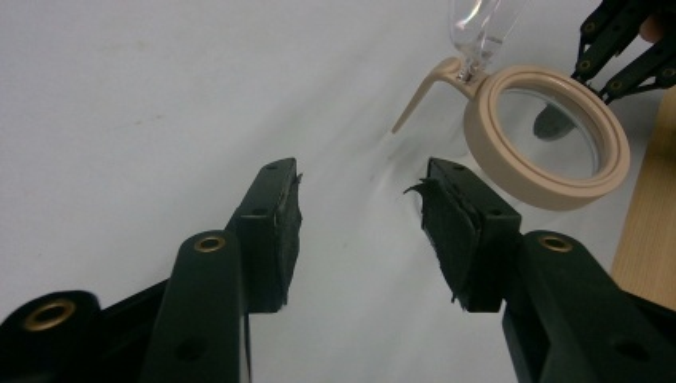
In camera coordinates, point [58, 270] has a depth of 0.185 m.
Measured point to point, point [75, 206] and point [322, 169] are 0.151 m apart.
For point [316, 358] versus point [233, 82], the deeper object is point [233, 82].
